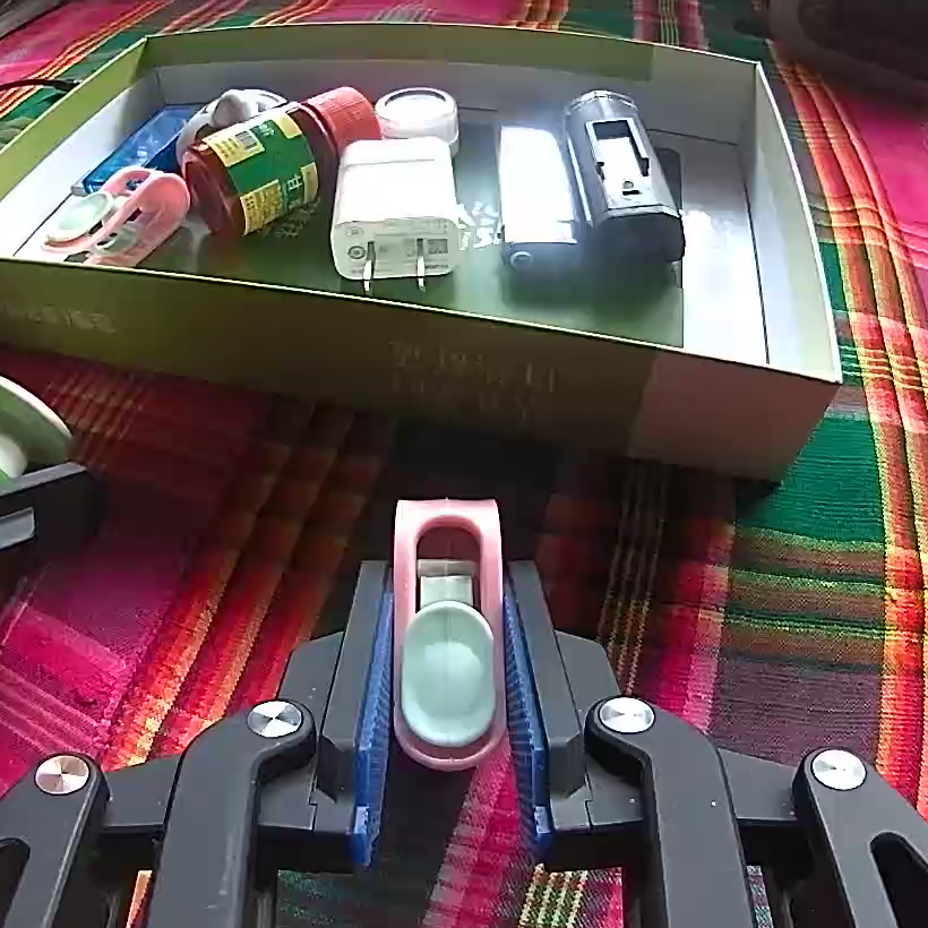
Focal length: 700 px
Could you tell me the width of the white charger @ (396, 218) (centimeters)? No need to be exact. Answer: 3
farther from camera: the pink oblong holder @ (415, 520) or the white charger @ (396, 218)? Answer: white charger
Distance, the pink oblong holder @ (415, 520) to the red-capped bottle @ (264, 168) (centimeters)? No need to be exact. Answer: 12
